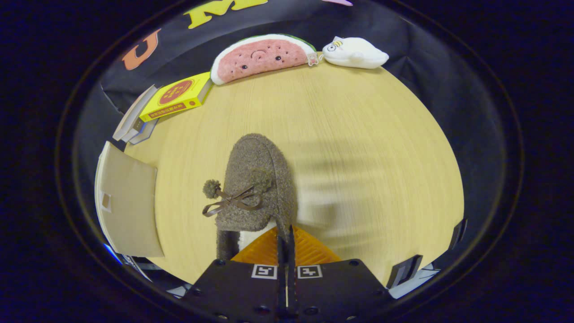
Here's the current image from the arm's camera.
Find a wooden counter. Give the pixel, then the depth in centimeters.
[367, 135], 22.5cm

